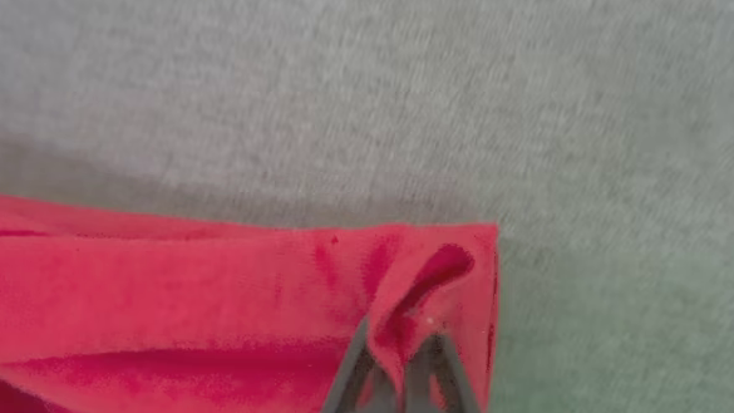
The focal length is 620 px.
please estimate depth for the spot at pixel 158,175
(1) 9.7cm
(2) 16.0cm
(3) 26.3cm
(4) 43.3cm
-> (2)
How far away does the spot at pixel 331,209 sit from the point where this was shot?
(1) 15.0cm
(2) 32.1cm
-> (1)
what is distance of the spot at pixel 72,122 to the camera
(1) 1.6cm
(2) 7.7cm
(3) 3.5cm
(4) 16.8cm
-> (4)
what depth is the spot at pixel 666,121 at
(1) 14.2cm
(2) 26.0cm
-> (1)
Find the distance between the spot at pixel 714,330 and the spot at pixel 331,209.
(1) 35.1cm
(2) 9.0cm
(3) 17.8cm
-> (2)
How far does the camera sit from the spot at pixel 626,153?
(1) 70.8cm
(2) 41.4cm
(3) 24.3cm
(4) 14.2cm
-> (4)
